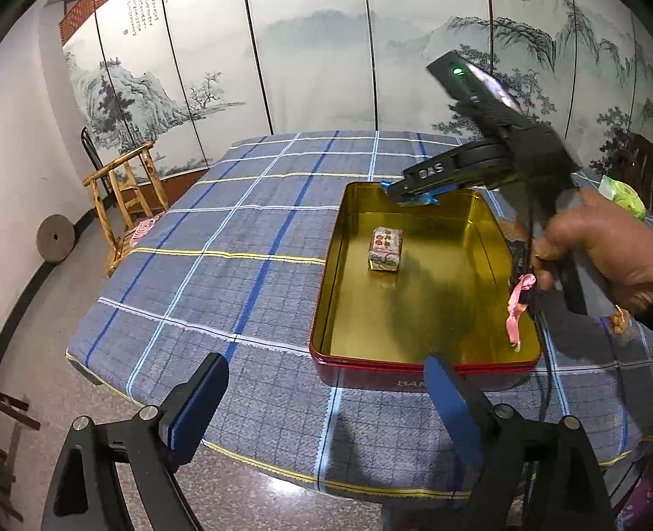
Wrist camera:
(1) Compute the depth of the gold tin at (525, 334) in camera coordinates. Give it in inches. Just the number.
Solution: 6.7
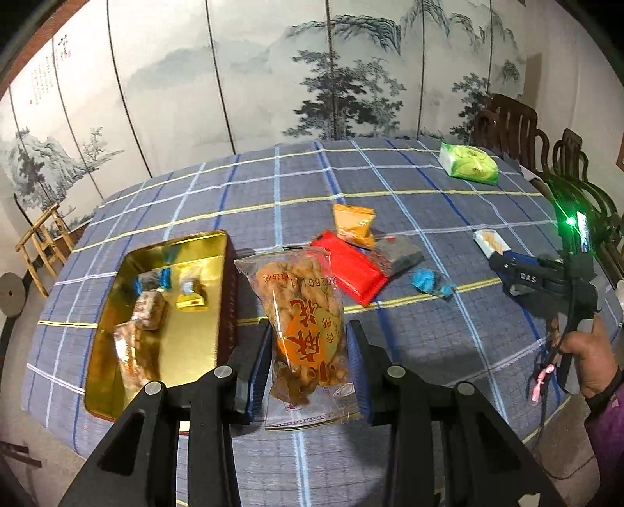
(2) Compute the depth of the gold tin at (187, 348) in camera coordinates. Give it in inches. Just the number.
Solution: 9.4
